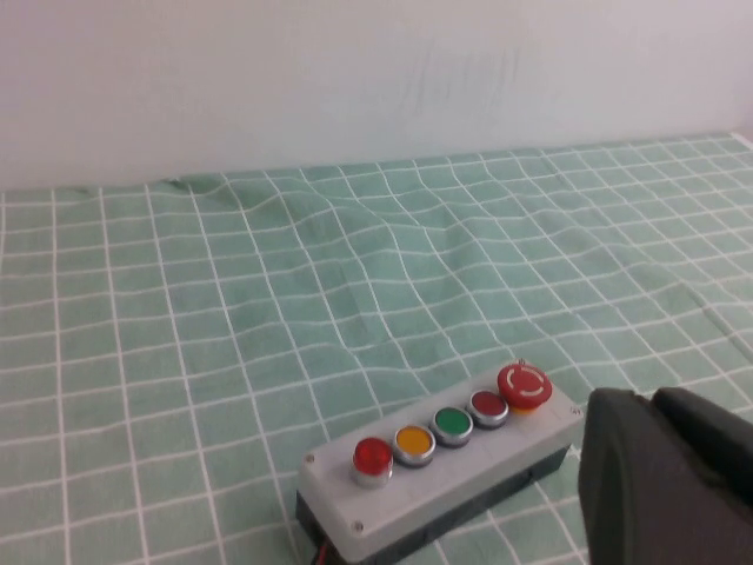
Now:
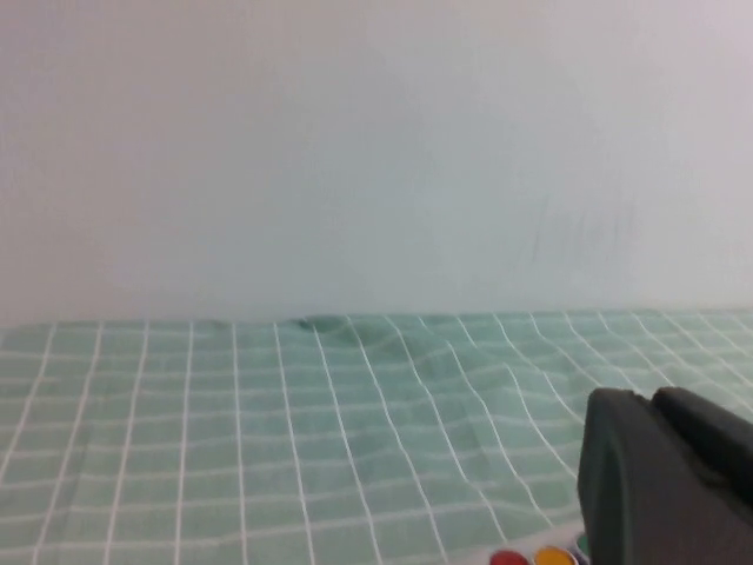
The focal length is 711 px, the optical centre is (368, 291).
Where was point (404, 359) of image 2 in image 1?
[285, 222]
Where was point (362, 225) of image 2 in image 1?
[231, 76]
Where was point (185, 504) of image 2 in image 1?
[65, 395]
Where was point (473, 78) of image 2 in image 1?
out of view
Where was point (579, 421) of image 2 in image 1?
[453, 277]
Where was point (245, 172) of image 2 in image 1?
[88, 21]
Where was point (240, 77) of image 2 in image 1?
out of view
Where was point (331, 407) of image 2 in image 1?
[210, 281]
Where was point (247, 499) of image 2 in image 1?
[129, 384]
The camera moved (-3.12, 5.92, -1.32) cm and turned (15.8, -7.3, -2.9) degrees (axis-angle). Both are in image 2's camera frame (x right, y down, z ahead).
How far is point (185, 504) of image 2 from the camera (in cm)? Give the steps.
In image 1: (65, 395)
Lens distortion: small
With the camera's turn undone = (65, 395) rotated by (-15.8, 7.3, 2.9) degrees = (139, 585)
Disparity in y = 585 - 504 = 81 px
Pixels from centre = 585 - 291 = 294 px
Depth = (focal length × move down - pixels from centre × move ahead) / disparity = (711 × 5.92 - 294 × (-1.32)) / 81 = (4209.12 - (-388.08)) / 81 = 4597.2 / 81 = 56.8 cm
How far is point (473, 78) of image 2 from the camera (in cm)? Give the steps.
In image 1: out of view, so can't triangulate
Depth by eye ≈ 73.9 cm
